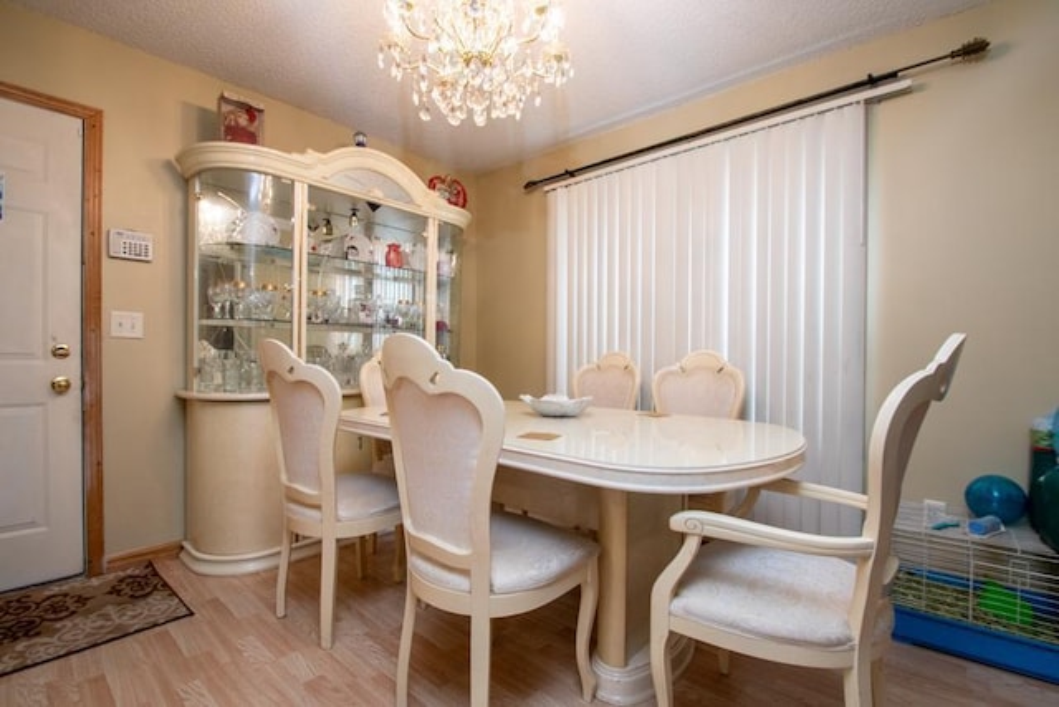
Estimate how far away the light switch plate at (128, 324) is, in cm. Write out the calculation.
Edges: (109, 324), (144, 324)
True size ≈ 16.6 cm
Size in the image = 144 − 109 = 35 px
Focal length ≈ 480 px
Depth = focal length × true size / size in the image = 480 × 16.6 / 35 = 227.7 cm
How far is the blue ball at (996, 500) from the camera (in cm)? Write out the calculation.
Edges: (964, 498), (1027, 498)
True size ≈ 23.8 cm
Size in the image = 1027 − 964 = 63 px
Depth = focal length × true size / size in the image = 480 × 23.8 / 63 = 181.3 cm
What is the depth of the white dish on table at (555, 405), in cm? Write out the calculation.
Edges: (519, 399), (591, 400)
True size ≈ 28.6 cm
Size in the image = √((591 − 519)² + (400 − 399)²) = 72 px
Depth = focal length × true size / size in the image = 480 × 28.6 / 72 = 190.7 cm
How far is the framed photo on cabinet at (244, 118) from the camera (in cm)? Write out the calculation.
Edges: (226, 92), (226, 141)
True size ≈ 24.4 cm
Size in the image = 141 − 92 = 49 px
Depth = focal length × true size / size in the image = 480 × 24.4 / 49 = 239.0 cm
